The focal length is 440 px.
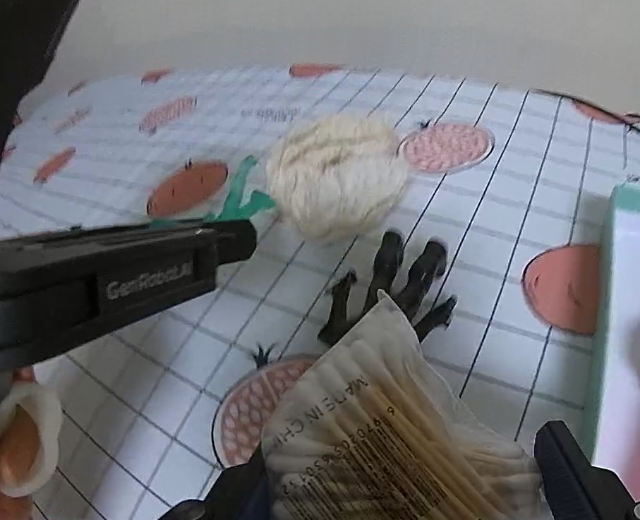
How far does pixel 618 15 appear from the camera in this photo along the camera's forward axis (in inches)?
10.96

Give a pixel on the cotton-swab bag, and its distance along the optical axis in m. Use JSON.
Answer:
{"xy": [400, 491], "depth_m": 0.088}

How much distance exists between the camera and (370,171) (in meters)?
0.23

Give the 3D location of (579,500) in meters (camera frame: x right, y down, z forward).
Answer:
(0.051, 0.049, 0.067)

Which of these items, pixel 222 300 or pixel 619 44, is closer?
pixel 222 300

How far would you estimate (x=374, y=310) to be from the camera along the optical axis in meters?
0.12

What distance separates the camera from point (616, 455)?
0.13 metres

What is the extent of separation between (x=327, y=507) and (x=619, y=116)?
1.204ft

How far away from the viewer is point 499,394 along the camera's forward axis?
6.66 inches

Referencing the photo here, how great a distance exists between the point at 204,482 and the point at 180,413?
39 millimetres

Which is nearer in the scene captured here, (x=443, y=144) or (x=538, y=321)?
(x=538, y=321)

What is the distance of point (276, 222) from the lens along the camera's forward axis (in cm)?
27.9

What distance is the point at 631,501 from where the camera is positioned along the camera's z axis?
0.06m

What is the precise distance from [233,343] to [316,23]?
413 mm

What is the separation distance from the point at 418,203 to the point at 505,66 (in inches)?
9.59

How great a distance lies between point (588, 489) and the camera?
67 millimetres

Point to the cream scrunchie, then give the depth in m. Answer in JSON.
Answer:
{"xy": [336, 173], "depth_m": 0.234}

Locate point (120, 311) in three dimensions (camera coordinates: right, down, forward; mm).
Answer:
(-45, 10, 89)

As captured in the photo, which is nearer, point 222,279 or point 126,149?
point 222,279
